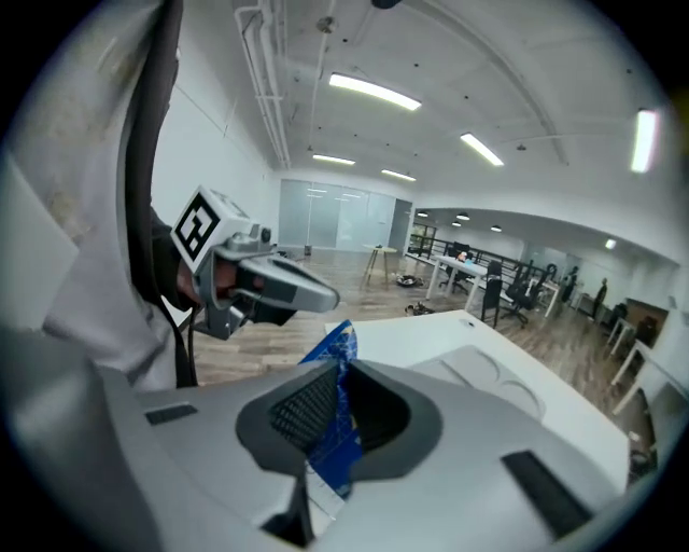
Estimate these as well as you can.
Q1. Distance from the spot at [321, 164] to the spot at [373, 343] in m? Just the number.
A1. 6.06

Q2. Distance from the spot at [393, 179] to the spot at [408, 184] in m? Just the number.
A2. 0.63

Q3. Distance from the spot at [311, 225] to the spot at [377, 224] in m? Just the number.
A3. 2.35

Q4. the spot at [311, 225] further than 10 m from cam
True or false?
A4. false

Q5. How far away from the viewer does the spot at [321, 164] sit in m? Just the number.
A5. 4.73

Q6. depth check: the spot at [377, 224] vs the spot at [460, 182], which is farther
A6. spot at [377, 224]

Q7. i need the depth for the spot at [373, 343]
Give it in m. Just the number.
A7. 0.39

